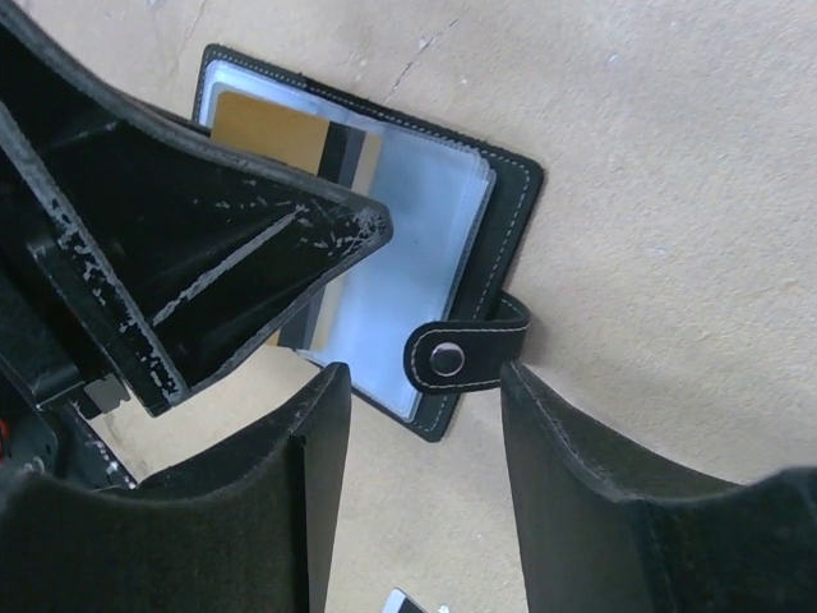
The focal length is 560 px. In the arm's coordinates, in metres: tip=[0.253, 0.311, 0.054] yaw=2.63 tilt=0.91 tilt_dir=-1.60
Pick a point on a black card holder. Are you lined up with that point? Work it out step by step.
Black card holder: pixel (455, 351)
Going straight down, the gripper lands at: (432, 369)
Error right in the image ≈ 0.003 m
Error up in the image ≈ 0.004 m
Image right, in the arm's axes = (cos(yaw), sin(yaw)) = (cos(2.63), sin(2.63)) = (-0.872, 0.490)
Image up, in the arm's axes = (-sin(yaw), cos(yaw)) = (-0.490, -0.872)
Move = error right * image right + error up * image up = 0.003 * (-0.872, 0.490) + 0.004 * (-0.490, -0.872) = (-0.005, -0.002) m
New position = tip + move = (0.253, 0.311) + (-0.005, -0.002) = (0.248, 0.309) m
Distance to move = sqrt((-0.005)^2 + (-0.002)^2) = 0.005 m
Lined up (within 0.02 m)? 0.005 < 0.02, so yes
